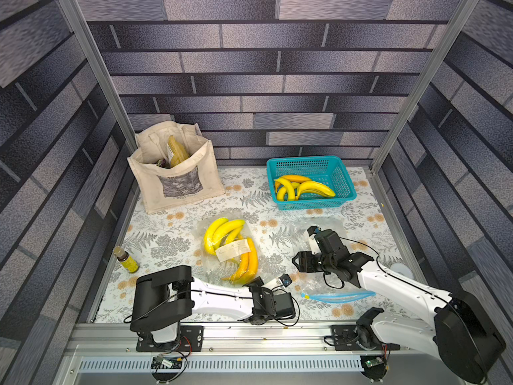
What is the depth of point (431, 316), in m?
0.45
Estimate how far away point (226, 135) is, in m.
1.13
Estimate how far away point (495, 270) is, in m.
0.66
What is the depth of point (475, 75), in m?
0.71
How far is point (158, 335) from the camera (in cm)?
59.7
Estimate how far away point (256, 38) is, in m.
0.82
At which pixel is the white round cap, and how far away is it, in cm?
(401, 268), 84.3 cm
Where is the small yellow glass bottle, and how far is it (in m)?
(129, 263), 0.840 m
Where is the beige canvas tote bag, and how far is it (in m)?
(198, 178), 0.988 m
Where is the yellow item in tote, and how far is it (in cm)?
(180, 153), 95.7 cm
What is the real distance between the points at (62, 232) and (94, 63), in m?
0.58
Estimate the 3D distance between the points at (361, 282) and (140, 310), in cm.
50.4
